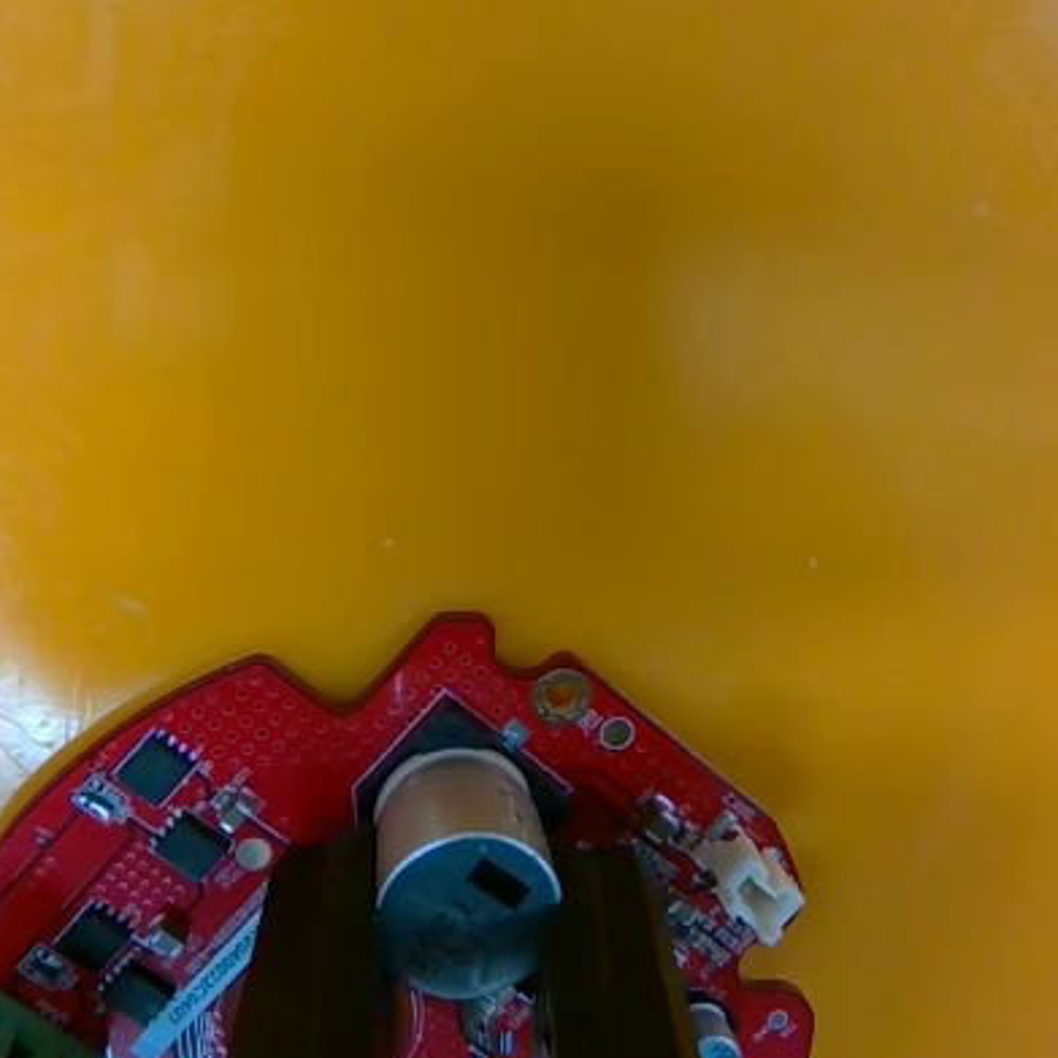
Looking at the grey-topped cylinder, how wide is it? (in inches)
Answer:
~0.6 inches
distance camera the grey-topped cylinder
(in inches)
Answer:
~3.6 inches
